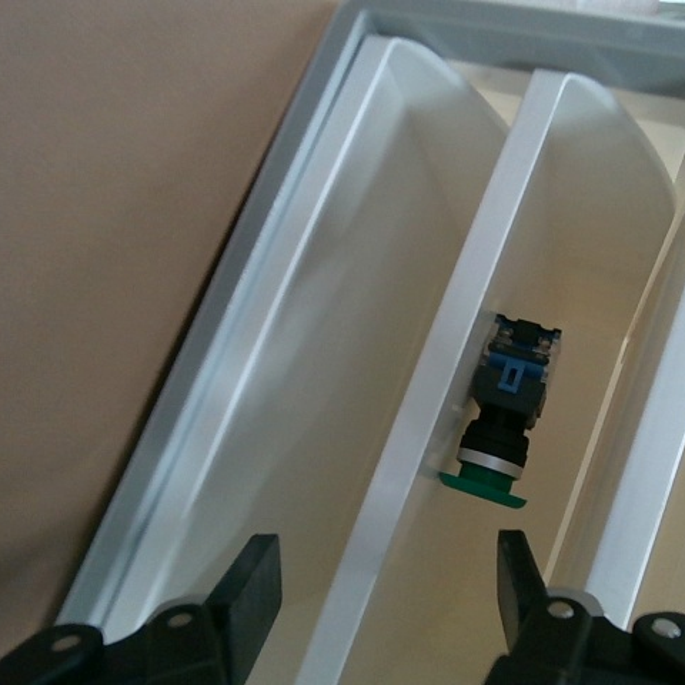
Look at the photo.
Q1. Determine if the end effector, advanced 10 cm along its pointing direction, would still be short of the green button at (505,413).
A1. No

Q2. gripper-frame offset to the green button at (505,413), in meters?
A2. 0.044 to the right, 0.028 up and 0.074 forward

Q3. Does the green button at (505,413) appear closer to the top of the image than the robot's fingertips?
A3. Yes

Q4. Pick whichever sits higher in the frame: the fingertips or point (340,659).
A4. The fingertips

